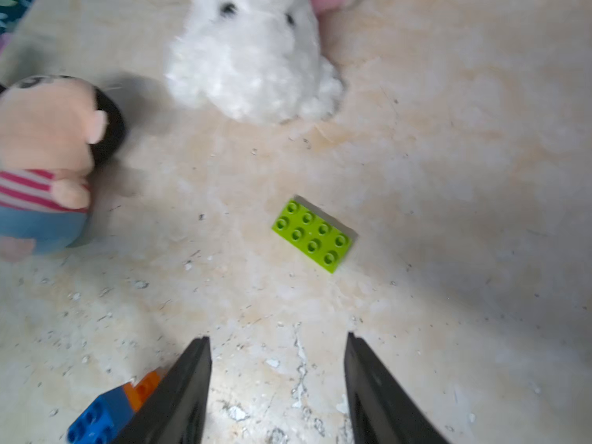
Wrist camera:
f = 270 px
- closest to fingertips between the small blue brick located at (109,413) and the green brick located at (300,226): the green brick
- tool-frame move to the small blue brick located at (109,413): left by 10.6 cm, then down by 10.8 cm, then forward by 3.6 cm
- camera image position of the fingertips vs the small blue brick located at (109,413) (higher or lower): higher
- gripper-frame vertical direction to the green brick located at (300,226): down
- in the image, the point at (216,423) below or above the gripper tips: below
